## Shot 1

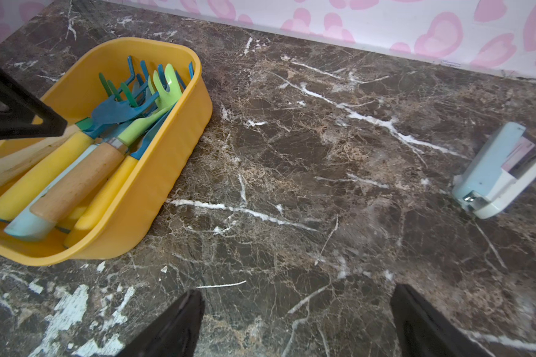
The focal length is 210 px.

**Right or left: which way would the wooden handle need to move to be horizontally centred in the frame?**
Right.

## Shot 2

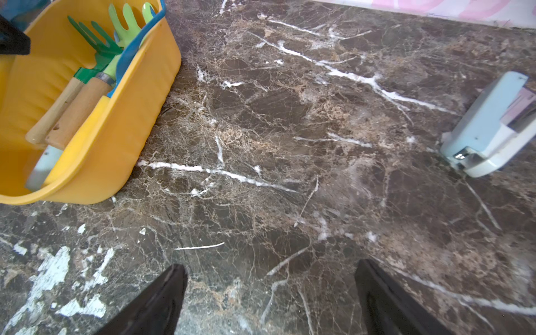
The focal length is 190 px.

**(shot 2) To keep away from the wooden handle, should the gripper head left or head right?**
Right.

